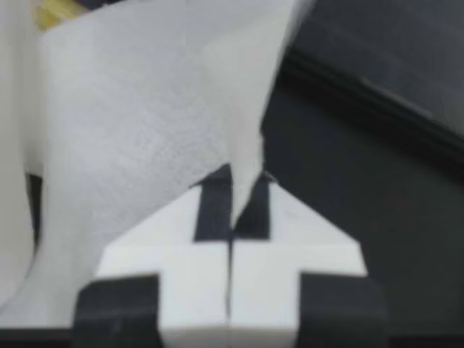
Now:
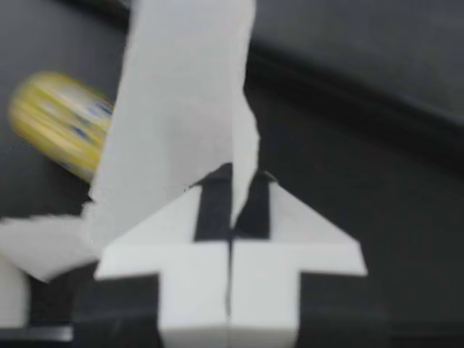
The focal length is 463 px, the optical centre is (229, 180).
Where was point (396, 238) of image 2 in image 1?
[378, 184]
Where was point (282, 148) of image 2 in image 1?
[273, 106]
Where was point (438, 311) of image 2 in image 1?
[420, 238]
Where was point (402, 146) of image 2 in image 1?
[368, 115]
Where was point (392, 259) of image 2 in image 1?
[379, 199]
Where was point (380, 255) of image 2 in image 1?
[369, 195]
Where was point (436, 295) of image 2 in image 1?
[416, 226]
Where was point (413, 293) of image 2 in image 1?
[400, 225]
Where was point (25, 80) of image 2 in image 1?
out of view
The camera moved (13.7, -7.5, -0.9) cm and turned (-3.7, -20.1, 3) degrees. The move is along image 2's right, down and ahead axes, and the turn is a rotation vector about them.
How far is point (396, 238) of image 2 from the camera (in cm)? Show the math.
In image 1: (378, 184)
Lens distortion: small
Corrected for the turn = (378, 184) rotated by (3.7, 20.1, -3) degrees = (590, 137)
Parallax in x = 590 - 396 = 194 px
Pixels from centre = 590 - 229 = 361 px
Depth = (focal length * move right - pixels from centre * move ahead) / parallax = (463 * 13.7 - 361 * (-0.9)) / 194 = (6343.1 - (-324.9)) / 194 = 6668 / 194 = 34.4 cm
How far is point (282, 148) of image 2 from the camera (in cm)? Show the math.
In image 1: (273, 106)
Lens distortion: small
Corrected for the turn = (273, 106) rotated by (3.7, 20.1, -3) degrees = (446, 58)
Parallax in x = 446 - 282 = 164 px
Pixels from centre = 446 - 229 = 217 px
Depth = (focal length * move right - pixels from centre * move ahead) / parallax = (463 * 13.7 - 217 * (-0.9)) / 164 = (6343.1 - (-195.3)) / 164 = 6538.4 / 164 = 39.9 cm
